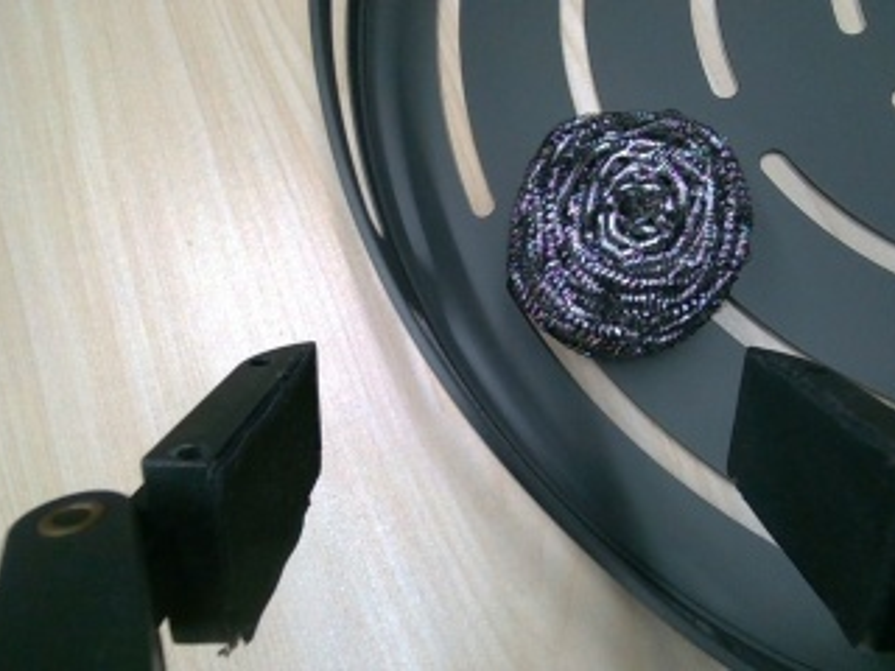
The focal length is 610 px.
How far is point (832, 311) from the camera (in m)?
0.17
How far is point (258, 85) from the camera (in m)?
0.21
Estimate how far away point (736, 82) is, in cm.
18.1
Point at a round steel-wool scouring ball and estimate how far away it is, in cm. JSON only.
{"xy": [633, 202], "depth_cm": 13.8}
